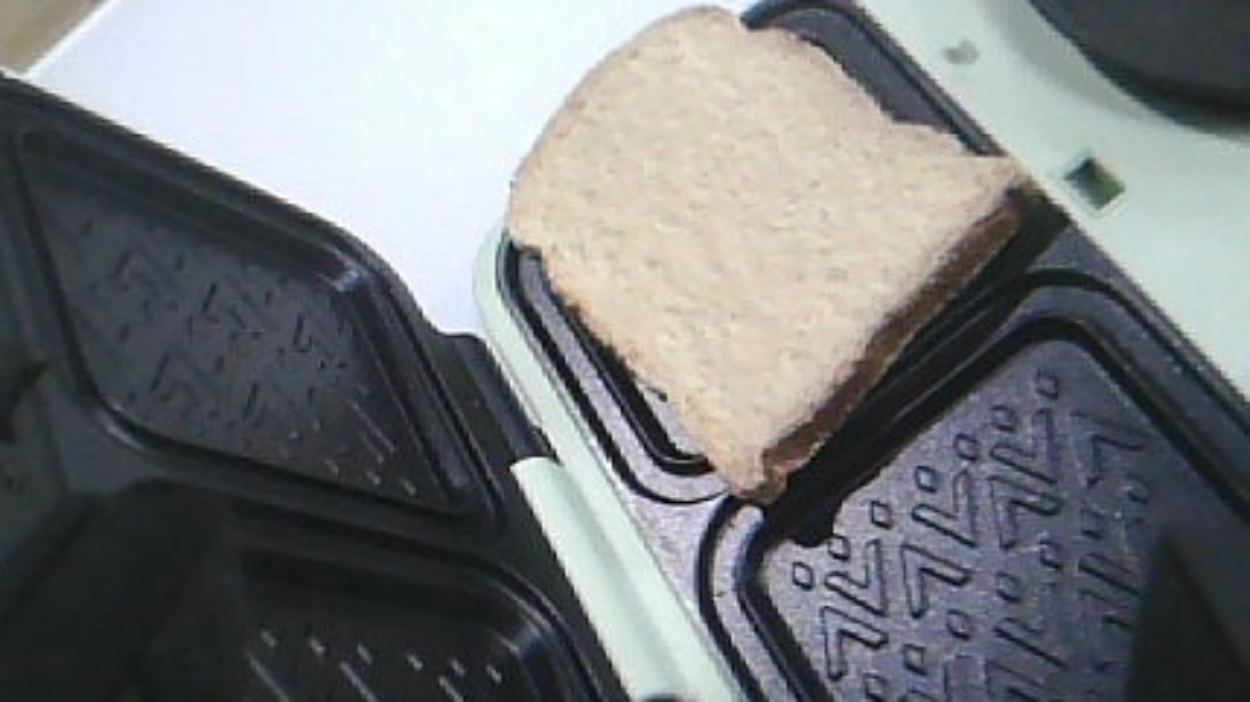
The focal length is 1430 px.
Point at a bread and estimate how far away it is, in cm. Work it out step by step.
Position in the image: (753, 234)
Endpoints: (618, 354), (858, 88)
Size in the image = sqrt((858 - 618)^2 + (354 - 88)^2) = 358 px
Actual size: about 9.6 cm
Depth = focal length * actual size / size in the image = 1430 * 9.6 / 358 = 38.3 cm
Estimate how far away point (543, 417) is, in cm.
40.2
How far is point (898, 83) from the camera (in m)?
0.398
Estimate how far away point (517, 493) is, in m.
0.369
